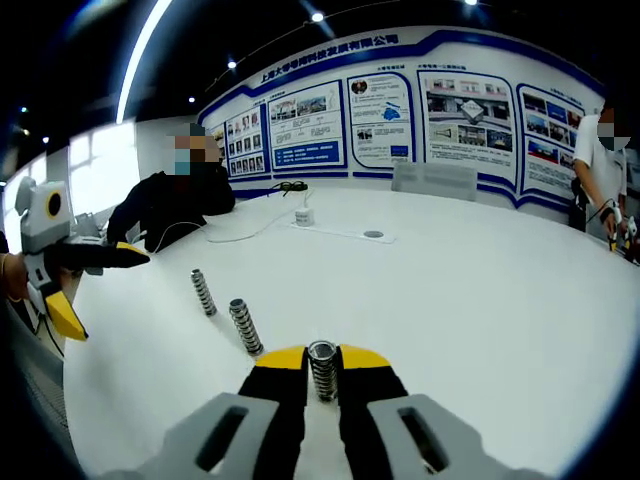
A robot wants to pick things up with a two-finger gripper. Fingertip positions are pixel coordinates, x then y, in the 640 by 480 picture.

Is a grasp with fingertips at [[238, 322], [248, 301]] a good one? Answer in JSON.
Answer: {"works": false, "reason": "finger_hits_object"}

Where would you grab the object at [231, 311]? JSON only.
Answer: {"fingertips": [[241, 343], [253, 318]]}

